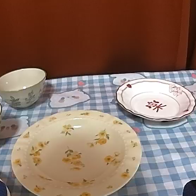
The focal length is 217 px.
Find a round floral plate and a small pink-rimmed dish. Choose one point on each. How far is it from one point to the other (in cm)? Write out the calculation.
Round floral plate: pixel (76, 155), depth ≈ 36.2 cm
Small pink-rimmed dish: pixel (156, 100), depth ≈ 49.5 cm
Gap across the image ≈ 20.5 cm
Depth gap = 49.5 - 36.2 = 13.3 cm
Distance = √(gap across the image² + depth gap²) = √(20.5² + 13.3²) = 24.4 cm
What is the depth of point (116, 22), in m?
0.53
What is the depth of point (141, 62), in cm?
60.5
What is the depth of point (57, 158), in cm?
35.6
